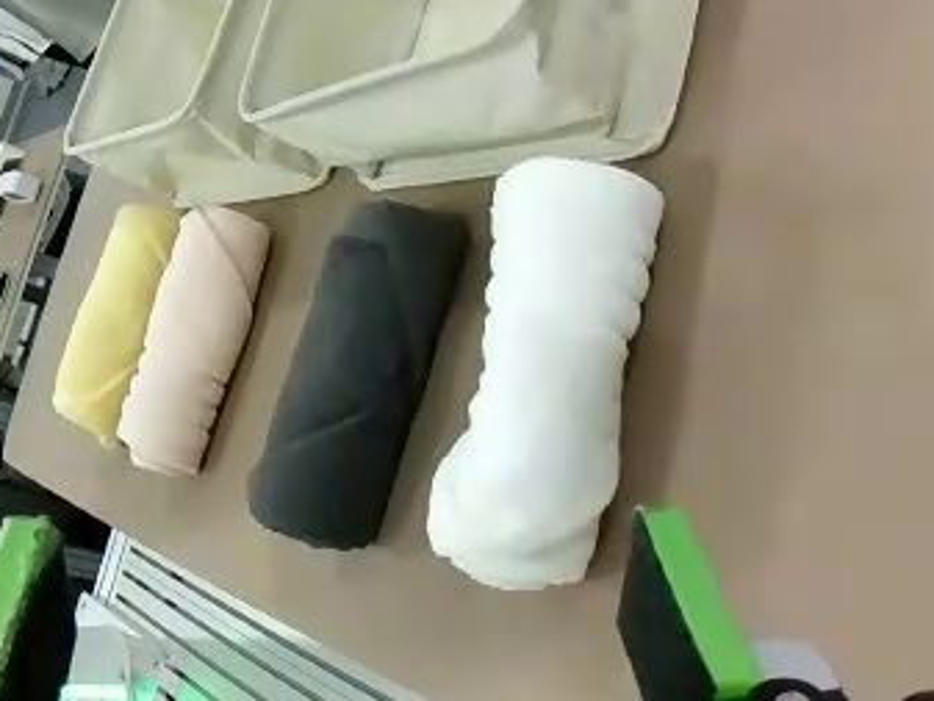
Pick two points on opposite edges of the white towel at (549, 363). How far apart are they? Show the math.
Real size ≈ 20.8 cm
Edge pixels: (502, 589), (592, 163)
Size in the image = √((592 - 502)² + (589 - 163)²) = 435 px
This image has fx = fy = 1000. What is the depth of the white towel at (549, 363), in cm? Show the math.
Depth = focal length × real size / size in the image = 1000 × 20.8 / 435 = 47.8 cm
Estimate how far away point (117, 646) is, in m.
1.07
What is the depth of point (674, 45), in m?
0.54
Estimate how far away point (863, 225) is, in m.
0.42
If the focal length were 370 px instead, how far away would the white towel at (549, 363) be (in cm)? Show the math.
Depth = focal length × real size / size in the image = 370 × 20.8 / 435 = 17.7 cm
